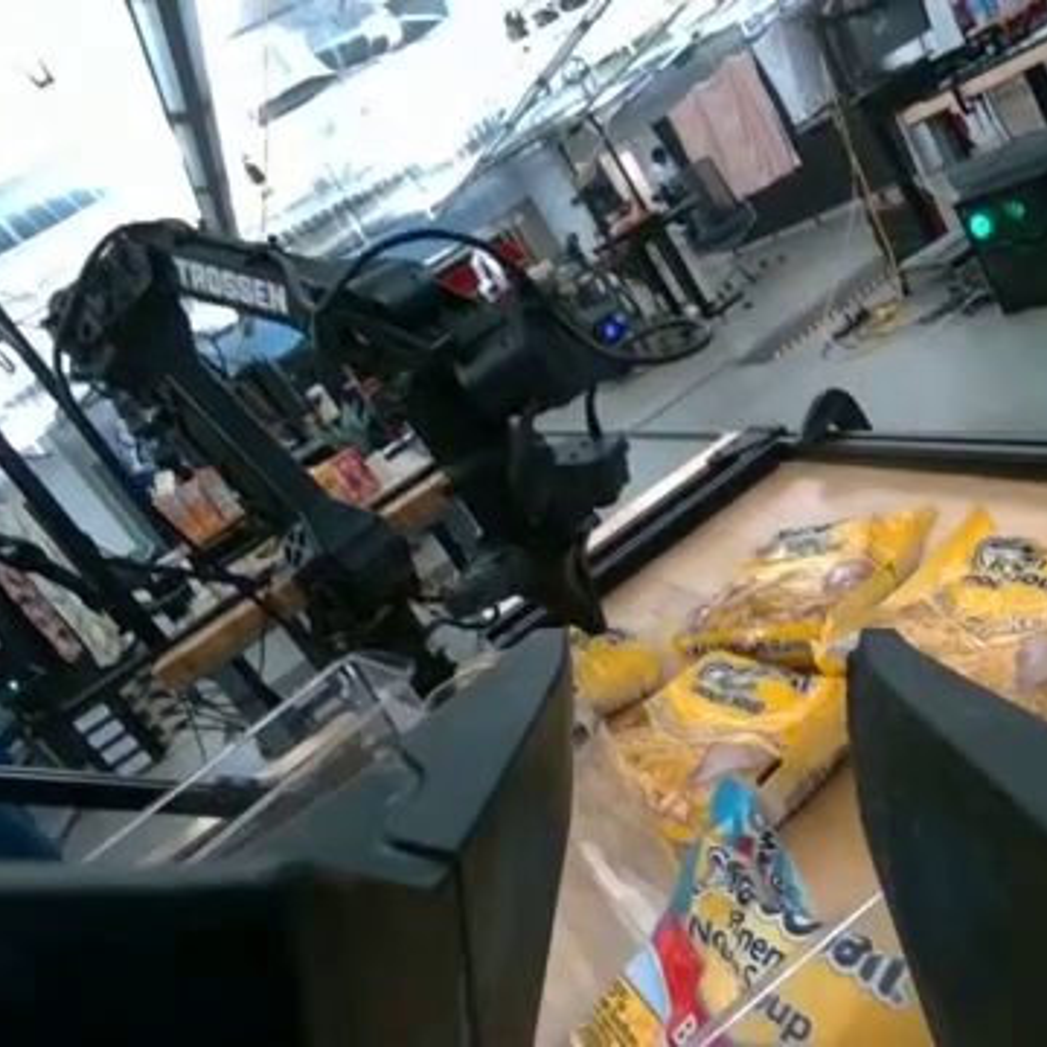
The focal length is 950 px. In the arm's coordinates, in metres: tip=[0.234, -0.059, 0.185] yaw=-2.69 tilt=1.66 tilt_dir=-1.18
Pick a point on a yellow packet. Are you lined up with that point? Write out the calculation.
Yellow packet: at (818, 577)
Spot straight below the gripper: below the image
Gap right in the image ≈ 0.012 m
Gap up in the image ≈ 0.389 m
Image right, in the arm's axes = (cos(yaw), sin(yaw)) = (cos(-2.69), sin(-2.69)) = (-0.900, -0.436)
Image up, in the arm's axes = (-sin(yaw), cos(yaw)) = (0.436, -0.900)
Move = gap right * image right + gap up * image up = 0.012 * (-0.900, -0.436) + 0.389 * (0.436, -0.900) = (0.159, -0.355) m
New position = tip + move = (0.234, -0.059) + (0.159, -0.355) = (0.393, -0.414) m
Length of the move = sqrt(0.159^2 + (-0.355)^2) = 0.389 m
Lined up (within 0.02 m)? 0.389 >= 0.02, so no
